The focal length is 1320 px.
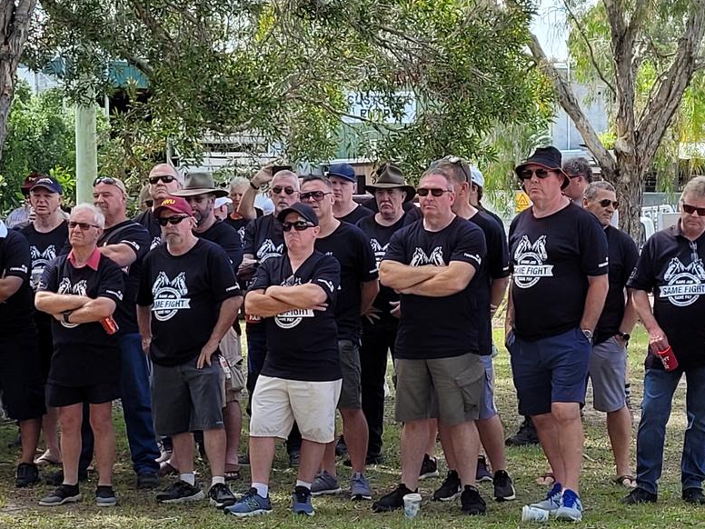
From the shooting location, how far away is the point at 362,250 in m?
8.44

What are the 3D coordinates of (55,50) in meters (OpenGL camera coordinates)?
(-2.91, 2.10, -12.91)

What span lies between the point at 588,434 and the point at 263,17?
472 centimetres

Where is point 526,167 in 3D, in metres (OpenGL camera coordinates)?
(1.00, 0.55, -7.59)

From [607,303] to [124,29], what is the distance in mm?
5485

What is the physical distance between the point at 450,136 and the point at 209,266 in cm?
396

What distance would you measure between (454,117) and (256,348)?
134 inches

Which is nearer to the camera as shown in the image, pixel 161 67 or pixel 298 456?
pixel 298 456

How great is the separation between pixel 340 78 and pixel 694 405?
5447mm

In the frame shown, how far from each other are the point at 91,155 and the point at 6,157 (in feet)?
37.9

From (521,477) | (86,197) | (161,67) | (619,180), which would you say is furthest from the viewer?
(619,180)

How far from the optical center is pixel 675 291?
7946mm

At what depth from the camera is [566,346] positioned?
750cm

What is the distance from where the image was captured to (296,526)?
7.35m

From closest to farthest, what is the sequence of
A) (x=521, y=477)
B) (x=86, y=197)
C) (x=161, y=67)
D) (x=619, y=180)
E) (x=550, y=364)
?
(x=550, y=364) < (x=521, y=477) < (x=161, y=67) < (x=86, y=197) < (x=619, y=180)

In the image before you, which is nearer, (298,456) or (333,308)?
(333,308)

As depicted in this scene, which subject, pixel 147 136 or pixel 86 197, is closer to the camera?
pixel 147 136

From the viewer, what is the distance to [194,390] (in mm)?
8029

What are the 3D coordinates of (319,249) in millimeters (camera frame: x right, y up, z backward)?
(-211, 95, -8397)

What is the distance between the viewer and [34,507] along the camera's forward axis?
802cm

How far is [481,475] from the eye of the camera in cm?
886

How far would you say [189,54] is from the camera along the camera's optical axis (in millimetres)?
11164

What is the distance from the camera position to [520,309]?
7.65 m
